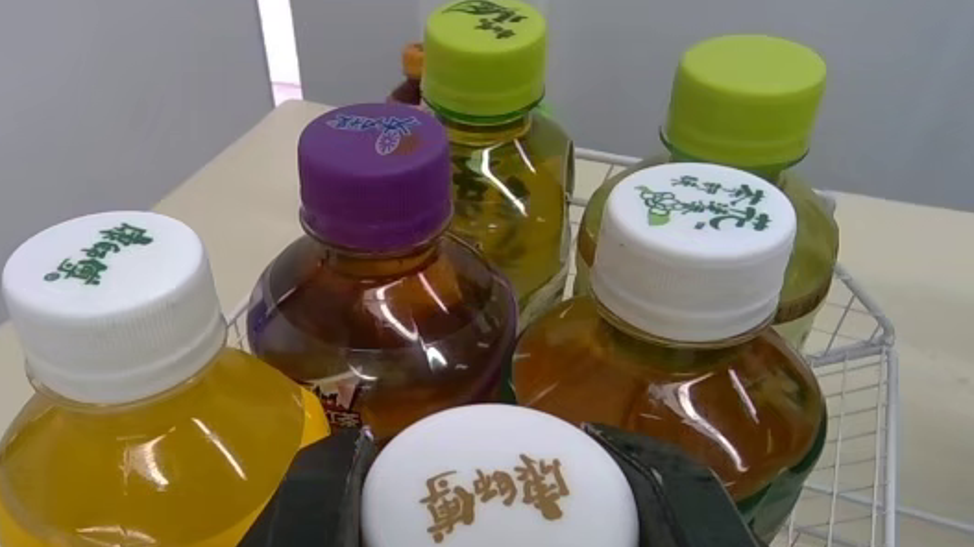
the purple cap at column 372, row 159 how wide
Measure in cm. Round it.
It measures about 3 cm.
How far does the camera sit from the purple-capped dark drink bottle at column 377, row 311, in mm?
The purple-capped dark drink bottle at column 377, row 311 sits about 157 mm away.
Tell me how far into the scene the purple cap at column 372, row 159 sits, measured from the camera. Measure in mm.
It's about 139 mm away.
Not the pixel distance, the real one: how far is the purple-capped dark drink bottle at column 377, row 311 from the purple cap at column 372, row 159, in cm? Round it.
Around 3 cm.
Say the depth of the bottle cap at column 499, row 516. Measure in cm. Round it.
That's 8 cm.
